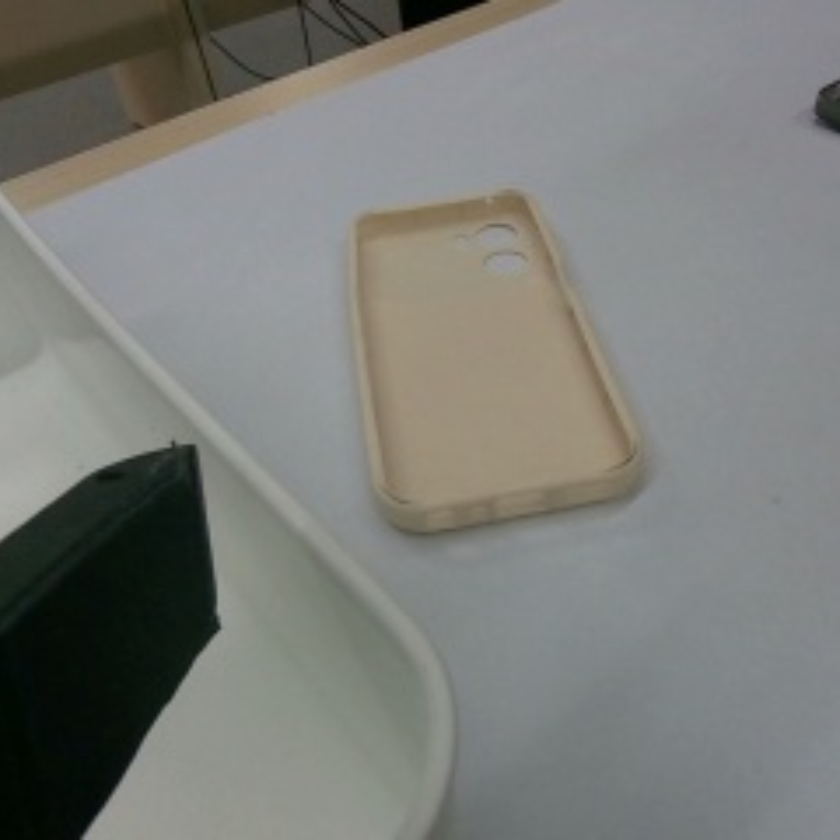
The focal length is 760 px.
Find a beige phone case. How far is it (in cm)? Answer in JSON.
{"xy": [498, 428], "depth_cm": 24.9}
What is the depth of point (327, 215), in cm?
35.3
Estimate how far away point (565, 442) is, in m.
0.242
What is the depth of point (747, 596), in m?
0.202
